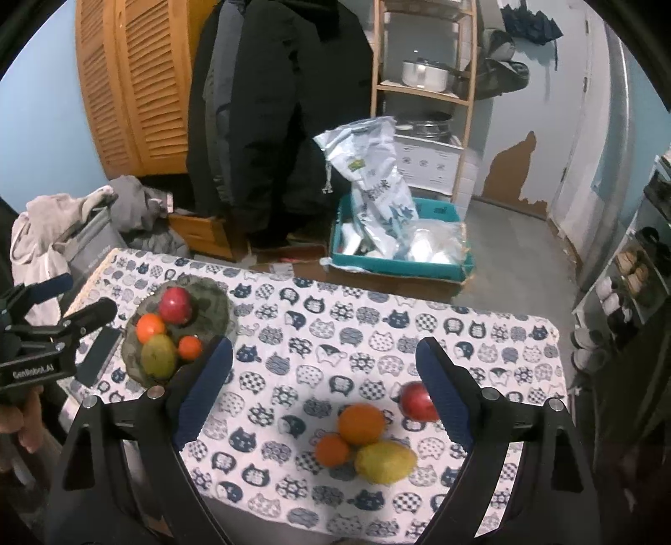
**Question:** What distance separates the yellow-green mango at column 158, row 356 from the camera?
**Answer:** Approx. 349 millimeters

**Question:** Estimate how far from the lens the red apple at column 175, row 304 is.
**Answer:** Approx. 418 millimeters

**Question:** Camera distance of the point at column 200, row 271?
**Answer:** Approx. 532 millimeters

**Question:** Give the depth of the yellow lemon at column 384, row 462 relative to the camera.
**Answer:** Approx. 243 millimeters

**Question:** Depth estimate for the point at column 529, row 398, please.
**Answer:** Approx. 305 millimeters

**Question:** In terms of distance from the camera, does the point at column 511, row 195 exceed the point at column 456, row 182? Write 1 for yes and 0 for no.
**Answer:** 1

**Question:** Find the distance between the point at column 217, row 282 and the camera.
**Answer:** Approx. 515 millimeters

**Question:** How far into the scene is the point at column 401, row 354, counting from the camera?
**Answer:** Approx. 410 millimeters

